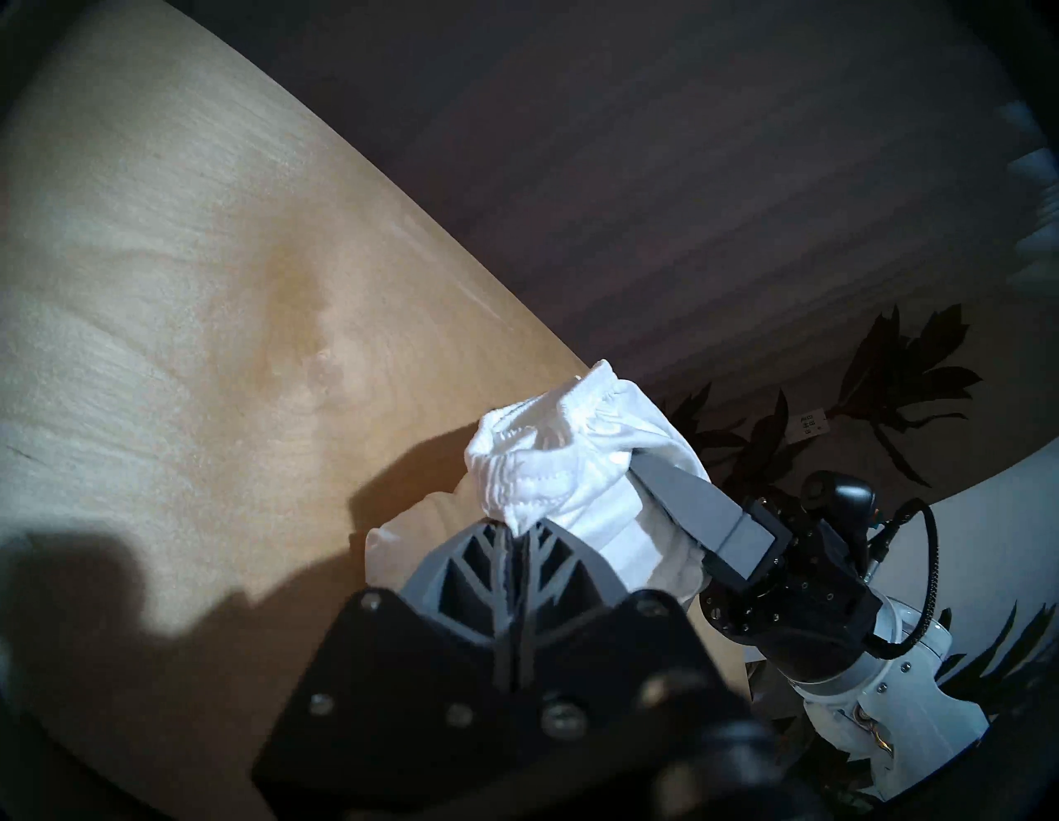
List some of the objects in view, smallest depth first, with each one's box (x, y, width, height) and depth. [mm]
dark leafy plant: [827, 304, 154, 183]; 972 mm
dark leafy plant: [667, 383, 146, 121]; 1152 mm

